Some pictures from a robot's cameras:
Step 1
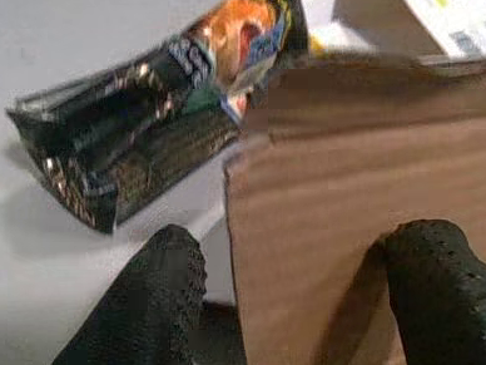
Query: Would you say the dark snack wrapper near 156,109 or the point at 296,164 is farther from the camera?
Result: The dark snack wrapper near 156,109, it's more distant.
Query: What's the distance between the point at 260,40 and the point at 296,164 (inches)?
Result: Roughly 3 inches in a straight line.
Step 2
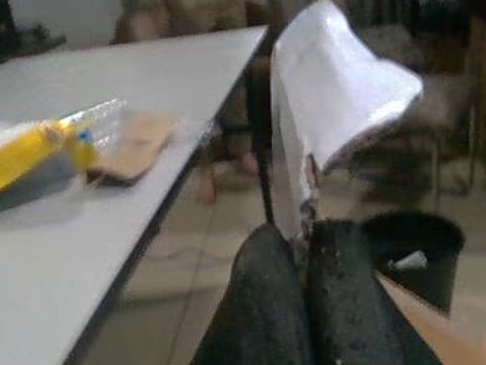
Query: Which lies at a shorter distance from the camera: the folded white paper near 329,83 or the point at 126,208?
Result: I'd say the folded white paper near 329,83.
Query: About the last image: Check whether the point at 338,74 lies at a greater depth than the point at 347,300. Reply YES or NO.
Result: YES
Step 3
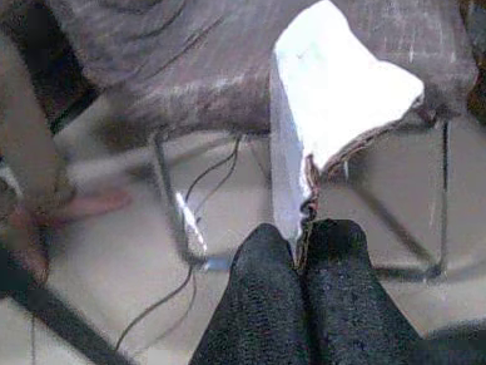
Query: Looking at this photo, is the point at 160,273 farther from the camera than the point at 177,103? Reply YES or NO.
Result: YES
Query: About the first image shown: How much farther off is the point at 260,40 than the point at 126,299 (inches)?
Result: By about 4 inches.
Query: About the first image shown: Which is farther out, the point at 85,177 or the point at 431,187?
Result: The point at 85,177 lies farther out.
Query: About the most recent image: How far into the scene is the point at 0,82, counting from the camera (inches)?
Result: Looks like 33 inches.
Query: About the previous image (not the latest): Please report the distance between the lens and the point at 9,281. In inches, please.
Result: Roughly 14 inches.
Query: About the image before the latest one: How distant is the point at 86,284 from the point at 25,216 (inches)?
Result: Estimated: 6 inches.
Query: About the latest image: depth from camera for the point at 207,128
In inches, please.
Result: It's roughly 26 inches from the lens.
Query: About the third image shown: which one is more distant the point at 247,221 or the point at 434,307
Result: The point at 247,221 is further.
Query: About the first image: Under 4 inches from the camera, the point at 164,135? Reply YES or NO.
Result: NO
